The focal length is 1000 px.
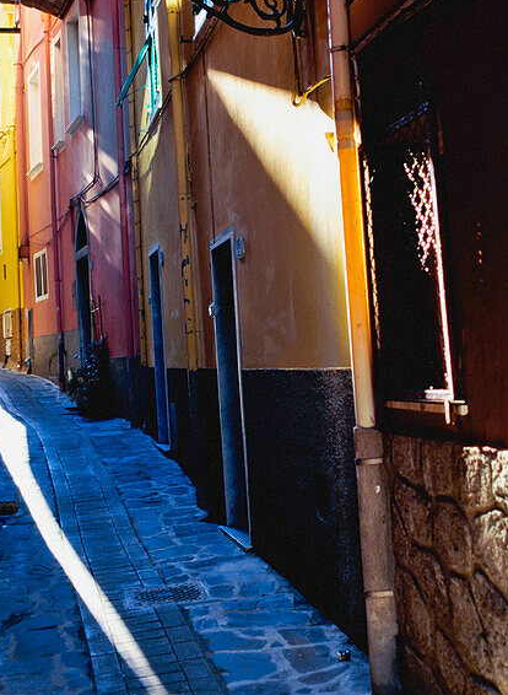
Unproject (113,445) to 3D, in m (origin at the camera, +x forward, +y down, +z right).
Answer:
(13.94, 1.30, -1.91)

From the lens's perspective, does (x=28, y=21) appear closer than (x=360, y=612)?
No

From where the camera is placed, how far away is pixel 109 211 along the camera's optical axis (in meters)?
16.8

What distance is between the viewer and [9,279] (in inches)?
1167

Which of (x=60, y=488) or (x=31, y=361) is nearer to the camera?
(x=60, y=488)

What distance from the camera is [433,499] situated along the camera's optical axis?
14.7 ft

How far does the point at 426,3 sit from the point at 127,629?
4232 mm

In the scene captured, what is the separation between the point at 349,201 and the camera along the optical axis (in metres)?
5.09

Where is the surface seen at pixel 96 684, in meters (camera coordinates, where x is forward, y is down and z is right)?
(5.63, 1.77, -0.84)

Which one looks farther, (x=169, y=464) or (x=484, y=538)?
(x=169, y=464)

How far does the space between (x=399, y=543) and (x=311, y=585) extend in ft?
6.05

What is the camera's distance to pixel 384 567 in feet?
16.5

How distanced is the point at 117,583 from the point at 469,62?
4.98m

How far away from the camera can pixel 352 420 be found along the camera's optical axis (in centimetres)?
556

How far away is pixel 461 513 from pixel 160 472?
7912 mm

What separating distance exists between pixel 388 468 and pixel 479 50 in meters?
2.14

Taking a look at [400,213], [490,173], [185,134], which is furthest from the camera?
[185,134]

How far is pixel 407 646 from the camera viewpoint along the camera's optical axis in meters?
4.91

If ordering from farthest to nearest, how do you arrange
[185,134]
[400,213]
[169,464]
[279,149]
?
[169,464]
[185,134]
[279,149]
[400,213]

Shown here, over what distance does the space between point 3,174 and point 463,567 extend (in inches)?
1089

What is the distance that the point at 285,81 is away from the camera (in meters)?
6.53

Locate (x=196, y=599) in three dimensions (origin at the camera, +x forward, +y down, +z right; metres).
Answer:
(7.00, 1.67, -0.38)

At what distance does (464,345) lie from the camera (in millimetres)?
4200
